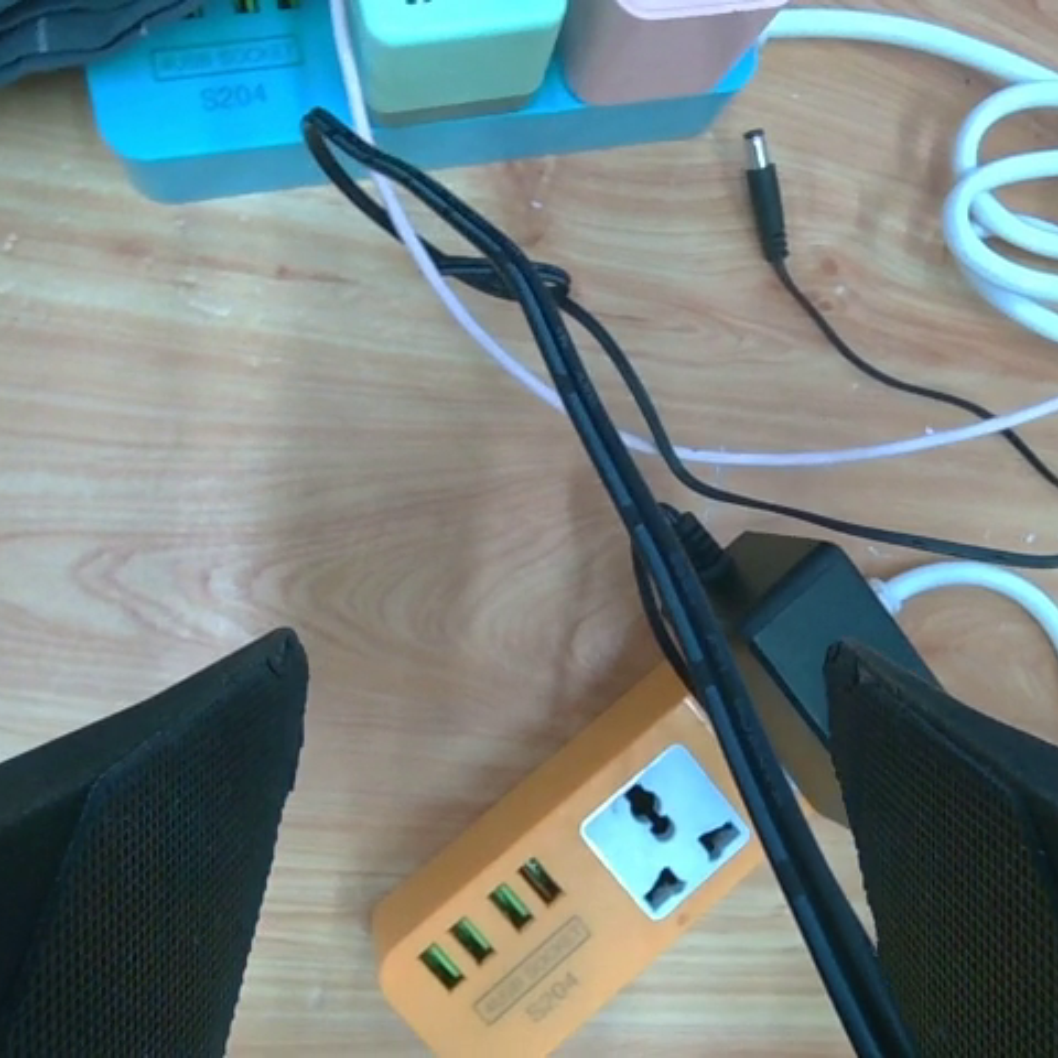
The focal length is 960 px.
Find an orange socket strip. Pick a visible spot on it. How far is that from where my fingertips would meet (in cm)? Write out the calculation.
Where the fingertips would meet: at (558, 657), depth ≈ 14.9 cm
Orange socket strip: at (589, 869), depth ≈ 23.7 cm
Ahead = object depth − fingertip depth = 23.7 − 14.9 = 8.8 cm
Right of the fingertips ≈ 0.7 cm
Down from the fingertips ≈ 6.4 cm
Total distance = √(ahead² + right² + down²) = √(8.8² + 0.7² + 6.4²) = 10.9 cm
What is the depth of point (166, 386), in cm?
24.2
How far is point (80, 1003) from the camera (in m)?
0.08
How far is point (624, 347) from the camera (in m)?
0.27
